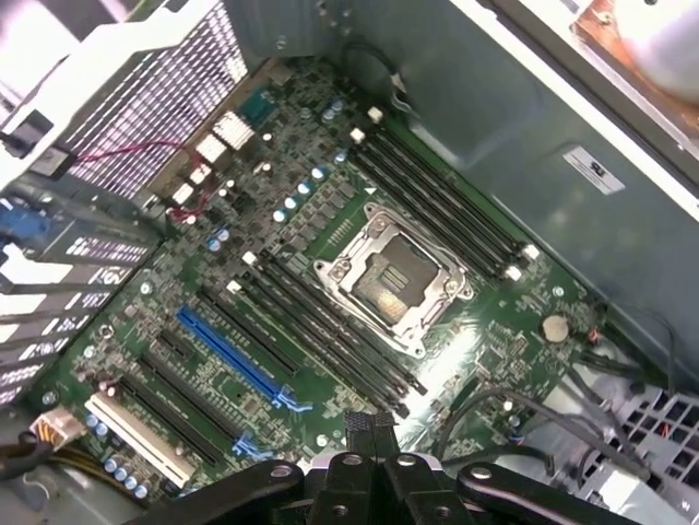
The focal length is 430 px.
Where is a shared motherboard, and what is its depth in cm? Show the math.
Pixel: (335, 276)
Edge pixels: (168, 494), (458, 173)
Apparent span = sqrt((458 - 168)**2 + (494 - 173)**2) = 433 px
Physical span ~ 30.9 cm
Distance from the camera = focal length * physical span / apparent span = 430 * 30.9 / 433 = 30.7 cm
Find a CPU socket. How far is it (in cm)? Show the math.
Pixel: (397, 281)
Edge pixels: (350, 242), (440, 315)
Apparent span = sqrt((440 - 350)**2 + (315 - 242)**2) = 116 px
Physical span ~ 8.4 cm
Distance from the camera = focal length * physical span / apparent span = 430 * 8.4 / 116 = 31.1 cm
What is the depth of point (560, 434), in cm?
32.9
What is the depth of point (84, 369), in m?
0.301
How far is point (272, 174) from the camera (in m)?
0.313
